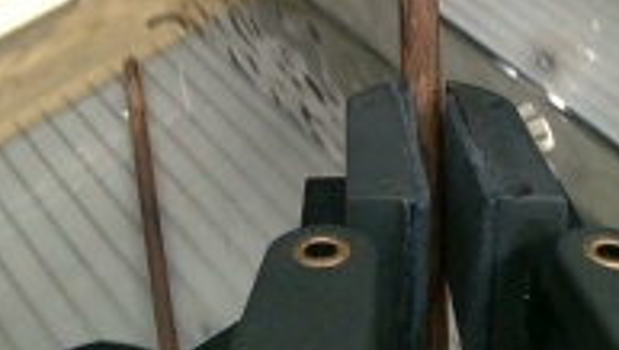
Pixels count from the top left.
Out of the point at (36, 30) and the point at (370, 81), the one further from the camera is the point at (36, 30).
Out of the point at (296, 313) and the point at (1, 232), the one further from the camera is the point at (1, 232).
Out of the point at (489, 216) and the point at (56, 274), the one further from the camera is the point at (56, 274).
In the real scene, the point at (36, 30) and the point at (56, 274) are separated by 9 centimeters, point to point.
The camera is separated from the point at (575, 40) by 29 centimeters.
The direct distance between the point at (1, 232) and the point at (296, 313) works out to 22 centimeters.
